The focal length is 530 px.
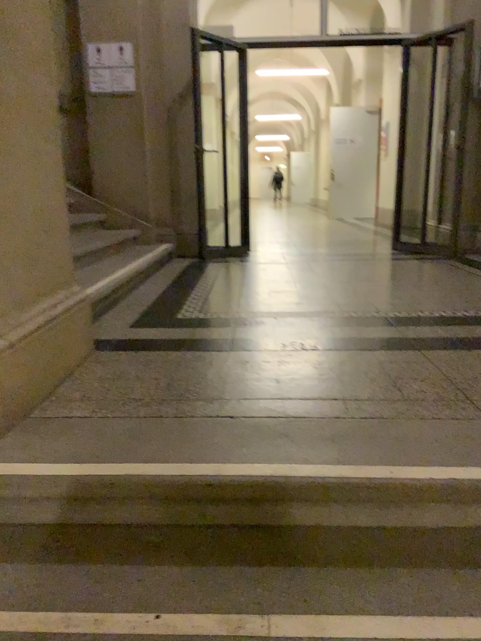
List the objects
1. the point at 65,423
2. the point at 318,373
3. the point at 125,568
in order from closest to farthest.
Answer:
the point at 125,568
the point at 65,423
the point at 318,373

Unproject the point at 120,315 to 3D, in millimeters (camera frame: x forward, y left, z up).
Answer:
(2992, 671, -12)

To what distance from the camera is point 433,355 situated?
84.8 inches

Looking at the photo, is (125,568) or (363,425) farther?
(363,425)

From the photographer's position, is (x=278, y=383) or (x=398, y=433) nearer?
(x=398, y=433)

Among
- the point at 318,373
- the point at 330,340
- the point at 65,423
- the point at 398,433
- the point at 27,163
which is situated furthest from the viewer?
the point at 330,340

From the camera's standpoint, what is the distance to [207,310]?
120 inches

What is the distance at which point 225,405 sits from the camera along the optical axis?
66.6 inches

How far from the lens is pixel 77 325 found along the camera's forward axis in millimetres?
2131

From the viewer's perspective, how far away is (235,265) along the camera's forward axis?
4.58m

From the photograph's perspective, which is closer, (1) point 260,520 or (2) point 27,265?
(1) point 260,520

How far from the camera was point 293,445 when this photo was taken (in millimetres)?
1433

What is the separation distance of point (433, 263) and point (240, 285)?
1.71 meters

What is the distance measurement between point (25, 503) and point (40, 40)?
1.53 m

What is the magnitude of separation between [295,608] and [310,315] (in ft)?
6.30

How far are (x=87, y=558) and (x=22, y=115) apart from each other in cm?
135

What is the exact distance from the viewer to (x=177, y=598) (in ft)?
3.64

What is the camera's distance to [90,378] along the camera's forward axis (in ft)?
6.45

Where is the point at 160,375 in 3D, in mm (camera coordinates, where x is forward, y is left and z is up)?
(1979, 294, -231)

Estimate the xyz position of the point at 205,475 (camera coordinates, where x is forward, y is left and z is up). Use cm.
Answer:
(129, 8, -39)

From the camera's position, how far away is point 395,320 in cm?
273

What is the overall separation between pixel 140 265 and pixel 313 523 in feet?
9.78

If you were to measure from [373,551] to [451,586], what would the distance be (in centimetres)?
18
